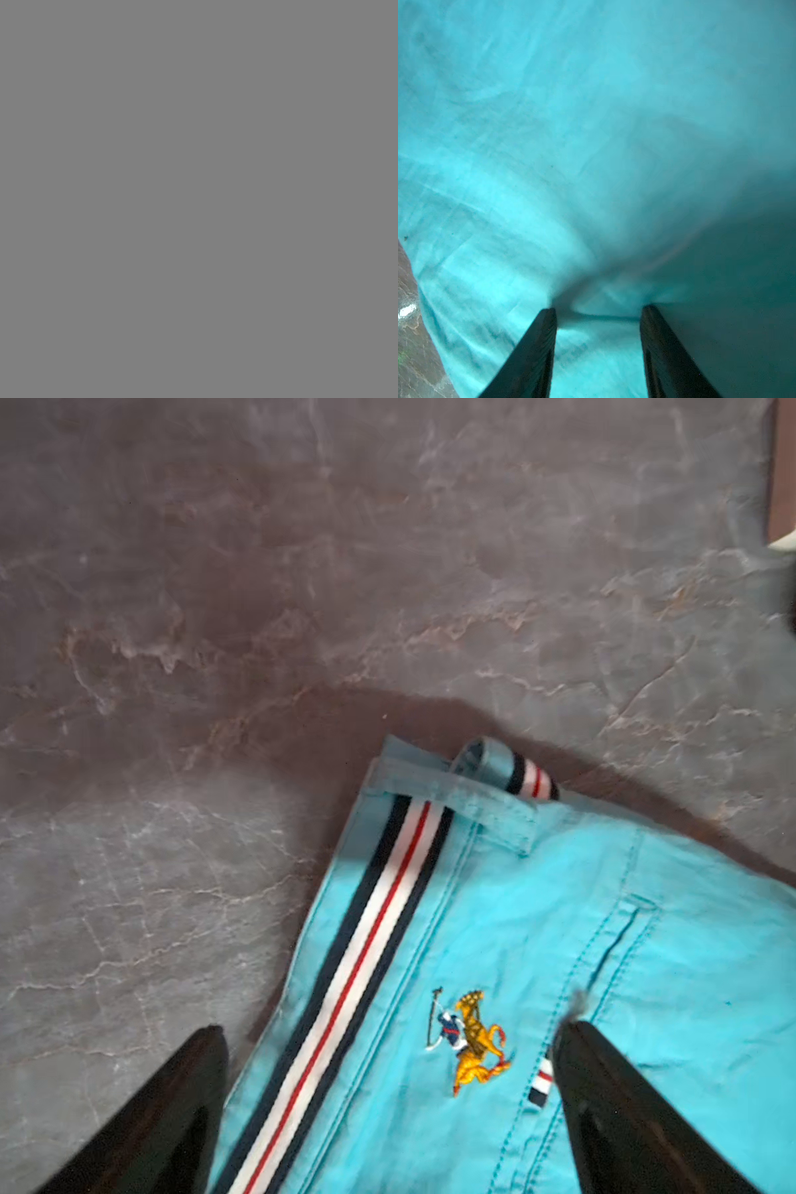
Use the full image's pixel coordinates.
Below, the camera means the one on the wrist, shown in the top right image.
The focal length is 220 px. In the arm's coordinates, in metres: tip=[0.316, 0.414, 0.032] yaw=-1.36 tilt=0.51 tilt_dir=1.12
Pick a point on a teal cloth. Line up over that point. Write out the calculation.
Teal cloth: pixel (522, 137)
Where the gripper would land: (598, 322)
Gap right in the image: about -0.034 m
Gap up in the image: about 0.073 m
Image right, in the arm's axes = (cos(yaw), sin(yaw)) = (cos(-1.36), sin(-1.36)) = (0.209, -0.978)
Image up, in the arm's axes = (-sin(yaw), cos(yaw)) = (0.978, 0.209)
Move = gap right * image right + gap up * image up = -0.034 * (0.209, -0.978) + 0.073 * (0.978, 0.209) = (0.064, 0.049) m
Goal = tip + move = (0.316, 0.414) + (0.064, 0.049) = (0.380, 0.463) m
Length of the move = sqrt(0.064^2 + 0.049^2) = 0.081 m
Lined up already (within 0.02 m)? 0.081 >= 0.02, so no
